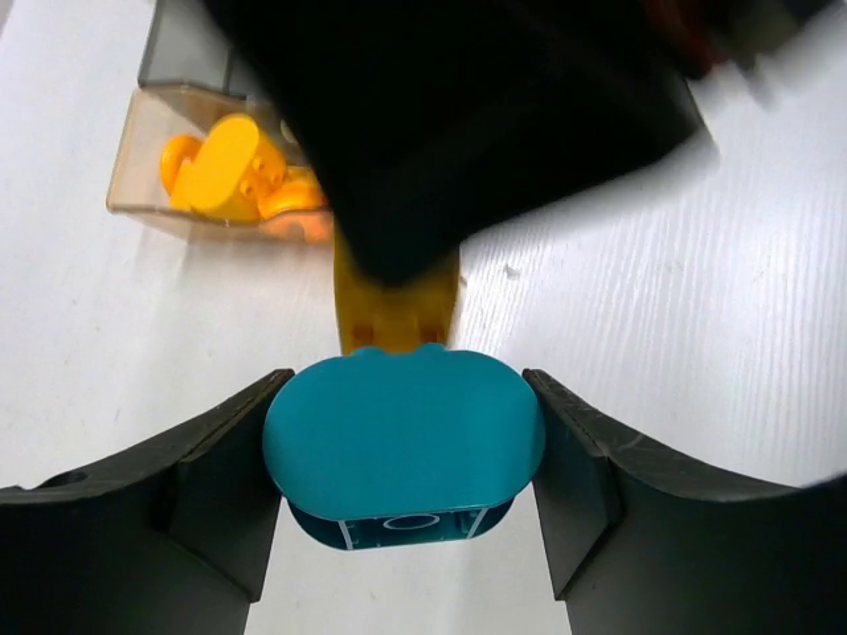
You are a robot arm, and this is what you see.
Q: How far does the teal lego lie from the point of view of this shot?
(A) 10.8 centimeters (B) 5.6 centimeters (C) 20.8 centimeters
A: (A)
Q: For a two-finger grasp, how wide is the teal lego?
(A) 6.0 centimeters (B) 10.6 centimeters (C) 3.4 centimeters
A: (A)
